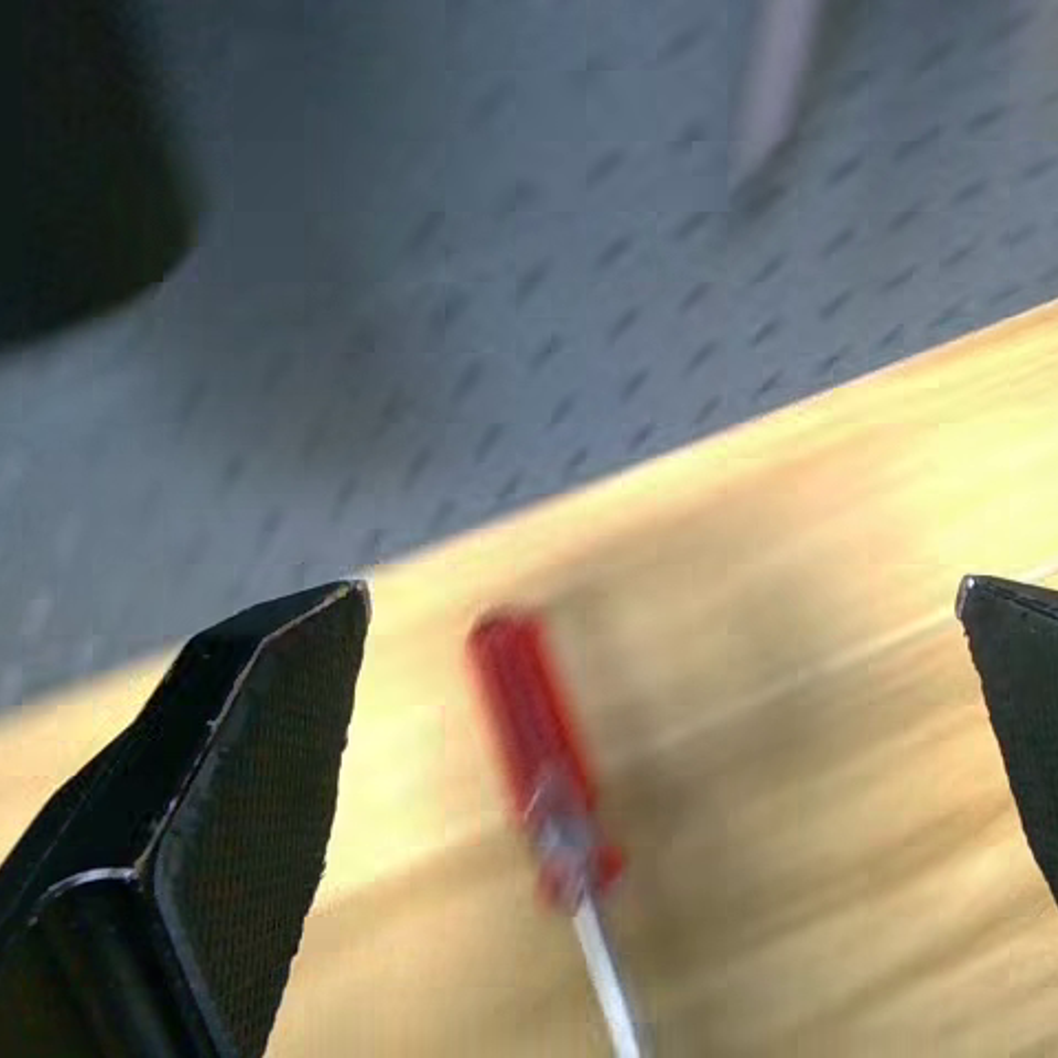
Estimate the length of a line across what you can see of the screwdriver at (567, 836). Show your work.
Physical size ≈ 1.9 cm
Opposite edges: (531, 849), (598, 826)
Size in the image = √((598 - 531)² + (849 - 826)²) = 71 px
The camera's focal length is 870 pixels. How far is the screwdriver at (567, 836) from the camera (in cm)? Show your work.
Depth = focal length × physical size / size in the image = 870 × 1.9 / 71 = 23.3 cm
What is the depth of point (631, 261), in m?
0.241
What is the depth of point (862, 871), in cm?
21.5
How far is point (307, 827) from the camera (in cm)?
8.2
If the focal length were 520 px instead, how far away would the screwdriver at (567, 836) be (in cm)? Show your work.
Depth = focal length × physical size / size in the image = 520 × 1.9 / 71 = 13.9 cm
